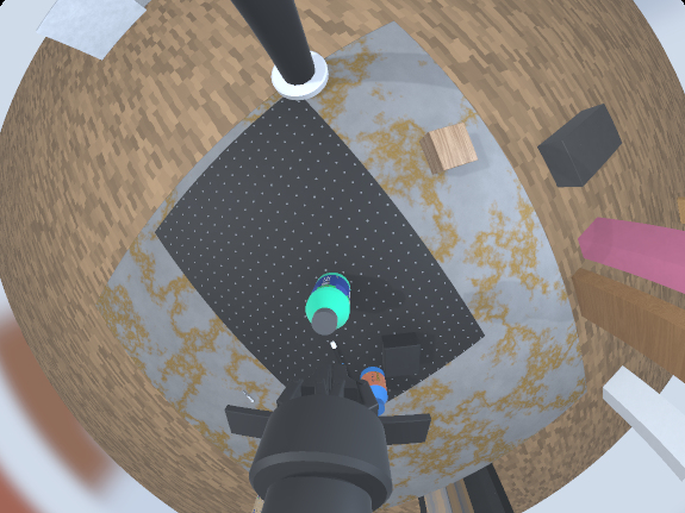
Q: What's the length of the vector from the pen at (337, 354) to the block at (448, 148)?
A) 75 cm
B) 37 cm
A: B
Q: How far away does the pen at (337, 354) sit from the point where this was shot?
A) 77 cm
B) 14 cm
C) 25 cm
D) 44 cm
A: D
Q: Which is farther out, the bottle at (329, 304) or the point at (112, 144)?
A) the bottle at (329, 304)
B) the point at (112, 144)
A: B
